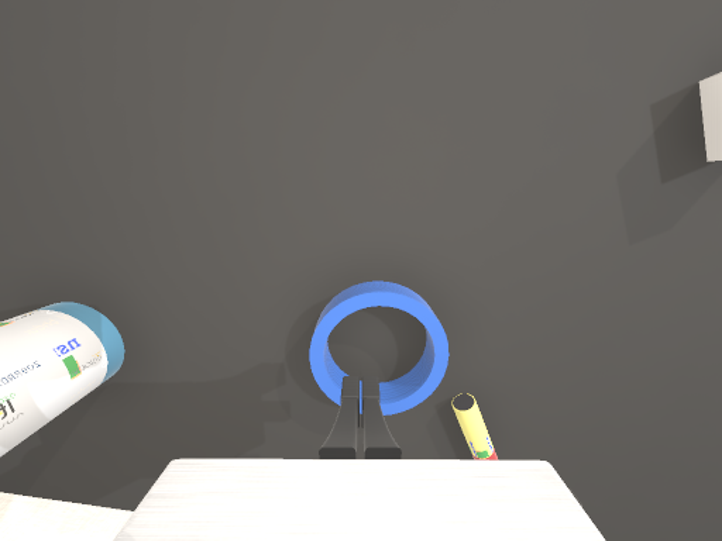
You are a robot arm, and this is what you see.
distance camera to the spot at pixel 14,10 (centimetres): 16
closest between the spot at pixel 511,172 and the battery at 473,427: spot at pixel 511,172
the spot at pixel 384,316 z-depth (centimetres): 21
